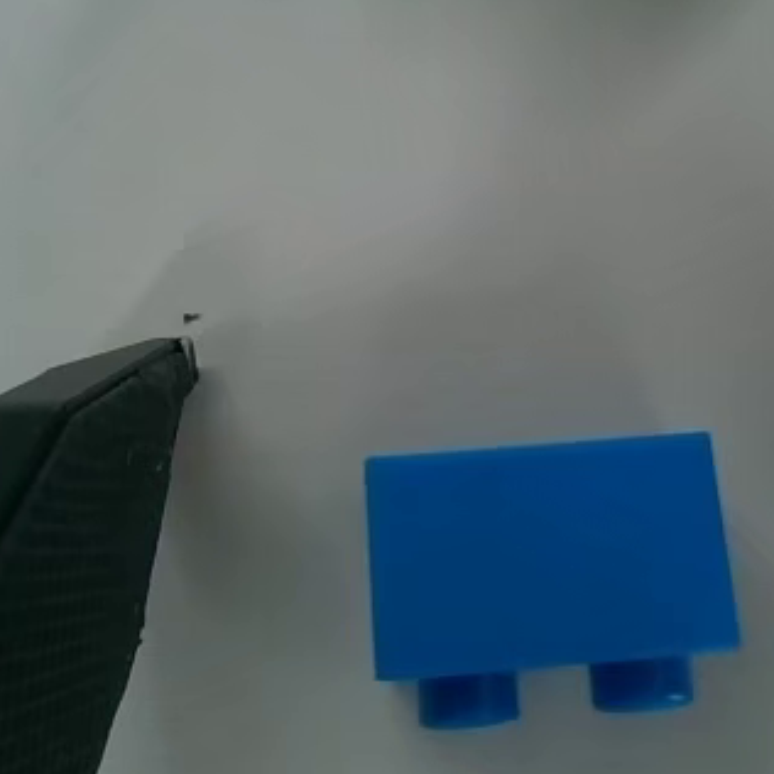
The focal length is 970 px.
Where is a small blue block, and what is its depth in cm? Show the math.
Pixel: (547, 557)
Edge pixels: (370, 596), (732, 568)
Span in the image = √((732 - 370)² + (596 - 568)²) = 363 px
True span ≈ 2.9 cm
Distance from the camera = focal length · true span / span in the image = 970 · 2.9 / 363 = 7.7 cm
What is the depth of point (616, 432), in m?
0.10
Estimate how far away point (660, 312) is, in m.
0.10
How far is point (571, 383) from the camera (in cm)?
10.1
